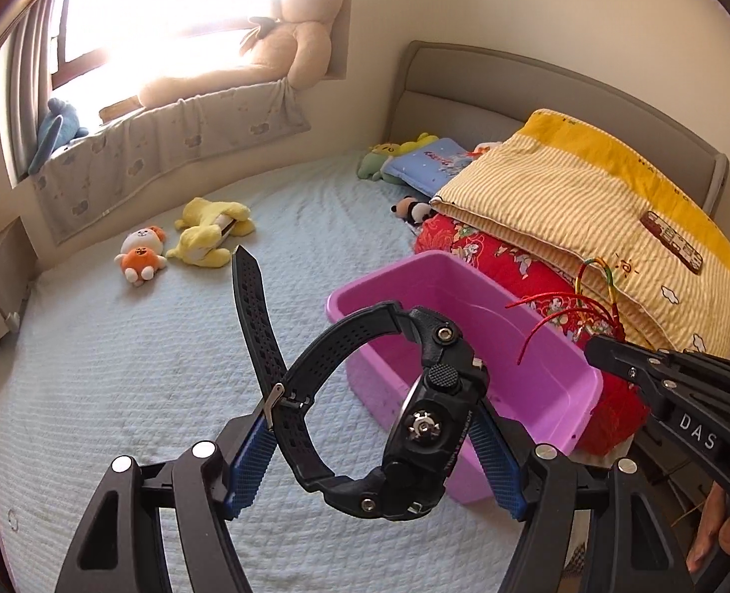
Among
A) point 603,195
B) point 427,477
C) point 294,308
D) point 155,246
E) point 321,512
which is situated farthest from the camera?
point 155,246

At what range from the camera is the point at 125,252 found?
2.115ft

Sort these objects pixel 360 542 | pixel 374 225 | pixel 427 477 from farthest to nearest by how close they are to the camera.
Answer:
pixel 374 225, pixel 360 542, pixel 427 477

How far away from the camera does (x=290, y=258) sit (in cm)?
76.9

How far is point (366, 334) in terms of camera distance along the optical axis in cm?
9.9

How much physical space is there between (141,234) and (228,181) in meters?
0.52

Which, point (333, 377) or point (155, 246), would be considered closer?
point (333, 377)

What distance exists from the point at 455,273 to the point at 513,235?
130 millimetres

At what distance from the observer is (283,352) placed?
0.56 metres

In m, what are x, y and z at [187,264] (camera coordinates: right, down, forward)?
(-0.483, -0.091, 0.729)

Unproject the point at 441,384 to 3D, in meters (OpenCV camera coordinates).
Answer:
(0.018, 0.021, 0.070)

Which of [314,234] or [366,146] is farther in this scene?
[366,146]

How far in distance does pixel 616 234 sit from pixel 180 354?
31.87 inches

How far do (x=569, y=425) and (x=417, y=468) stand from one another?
352 mm

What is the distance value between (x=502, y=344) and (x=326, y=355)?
451 millimetres

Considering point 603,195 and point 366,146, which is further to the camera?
point 366,146

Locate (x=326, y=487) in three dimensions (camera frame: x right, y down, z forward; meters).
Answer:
(-0.011, 0.054, 0.074)

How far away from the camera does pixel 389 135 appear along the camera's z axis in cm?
143.3

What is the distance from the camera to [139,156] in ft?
2.60

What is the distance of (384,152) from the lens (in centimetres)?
116.7

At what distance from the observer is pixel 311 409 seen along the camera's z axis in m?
0.48

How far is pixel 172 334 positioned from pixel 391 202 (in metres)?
0.81

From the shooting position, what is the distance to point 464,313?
51.9cm
